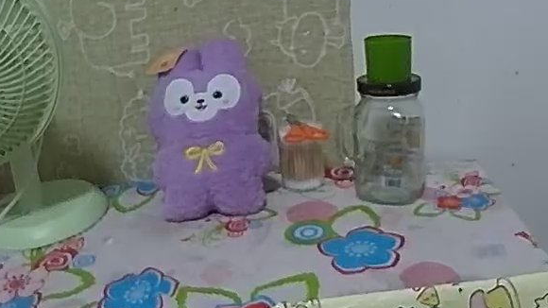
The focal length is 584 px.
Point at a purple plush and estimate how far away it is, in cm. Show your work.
Location: (206, 131)
Endpoints: (150, 134), (260, 125)
Apparent size = sqrt((260 - 150)^2 + (134 - 125)^2) = 110 px
Physical size ≈ 13.1 cm
Distance = focal length * physical size / apparent size = 584 * 13.1 / 110 = 69.5 cm
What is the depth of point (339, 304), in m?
0.315
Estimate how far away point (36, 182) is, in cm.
64.1
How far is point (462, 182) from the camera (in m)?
0.718
